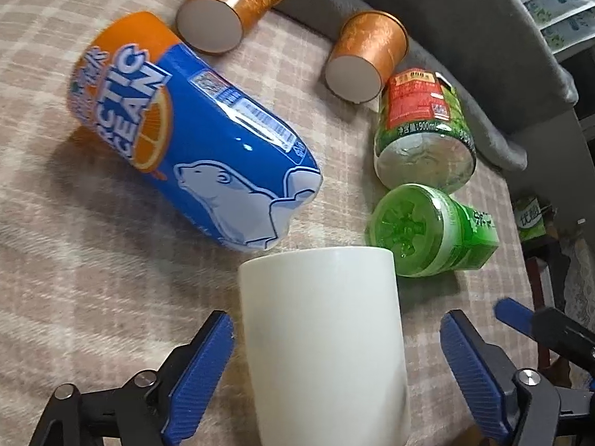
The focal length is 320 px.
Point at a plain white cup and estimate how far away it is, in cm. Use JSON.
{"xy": [320, 313], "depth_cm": 10.4}
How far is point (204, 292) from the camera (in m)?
0.142
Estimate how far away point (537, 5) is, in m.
0.346
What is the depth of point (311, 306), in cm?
10.5
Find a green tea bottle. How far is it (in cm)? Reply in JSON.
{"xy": [431, 234], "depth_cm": 19.1}
